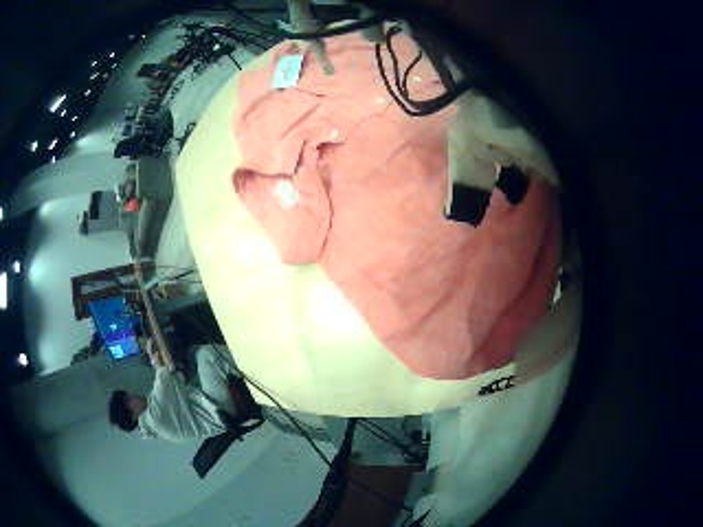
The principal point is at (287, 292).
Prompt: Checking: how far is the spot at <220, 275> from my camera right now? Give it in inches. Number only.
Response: 13.1

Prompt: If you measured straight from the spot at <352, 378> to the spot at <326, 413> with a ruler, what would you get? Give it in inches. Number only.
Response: 4.4

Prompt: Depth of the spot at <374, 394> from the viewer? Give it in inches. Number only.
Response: 7.7

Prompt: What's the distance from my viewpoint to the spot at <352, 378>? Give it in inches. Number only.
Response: 8.3

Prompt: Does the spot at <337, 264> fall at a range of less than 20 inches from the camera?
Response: Yes.

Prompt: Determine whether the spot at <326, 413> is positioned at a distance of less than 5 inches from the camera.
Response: No.

